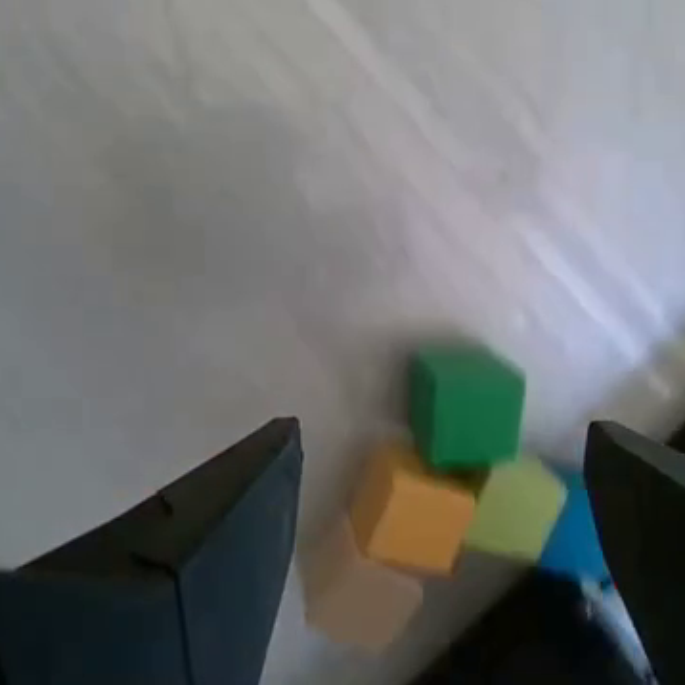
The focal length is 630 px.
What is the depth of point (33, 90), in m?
0.177
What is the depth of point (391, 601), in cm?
21.0
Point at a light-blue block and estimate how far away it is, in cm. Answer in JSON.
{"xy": [573, 557], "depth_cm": 22.6}
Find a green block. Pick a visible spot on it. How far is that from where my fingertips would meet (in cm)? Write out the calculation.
Where the fingertips would meet: at (447, 452), depth ≈ 10.9 cm
Green block: at (467, 385), depth ≈ 19.2 cm
Ahead = object depth - fingertip depth = 19.2 - 10.9 = 8.3 cm
Right of the fingertips ≈ 1.4 cm
Down from the fingertips ≈ -0.6 cm
Distance = sqrt(ahead^2 + right^2 + down^2) = sqrt(8.3^2 + 1.4^2 + (-0.6)^2) = 8.4 cm
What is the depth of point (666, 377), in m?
0.241
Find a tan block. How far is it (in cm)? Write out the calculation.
Location: (360, 596)
Edge pixels: (306, 554), (398, 631)
Span in the image = sqrt((398 - 306)^2 + (631 - 554)^2) = 120 px
Actual span ≈ 4.3 cm
Distance = focal length * actual span / span in the image = 630 * 4.3 / 120 = 22.6 cm
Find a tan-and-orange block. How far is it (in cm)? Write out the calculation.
Location: (412, 508)
Edge pixels: (390, 563), (428, 471)
Span in the image = sqrt((428 - 390)^2 + (563 - 471)^2) = 100 px
Actual span ≈ 3.3 cm
Distance = focal length * actual span / span in the image = 630 * 3.3 / 100 = 20.8 cm
